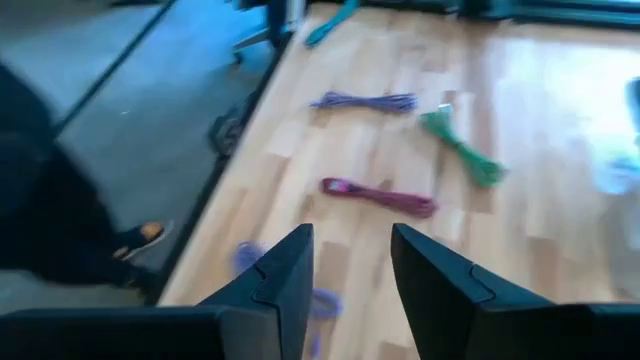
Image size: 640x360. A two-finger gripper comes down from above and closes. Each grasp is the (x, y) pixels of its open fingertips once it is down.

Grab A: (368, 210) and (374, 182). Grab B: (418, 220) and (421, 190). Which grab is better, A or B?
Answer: A

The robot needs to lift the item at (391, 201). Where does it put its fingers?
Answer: [[373, 207], [378, 186]]

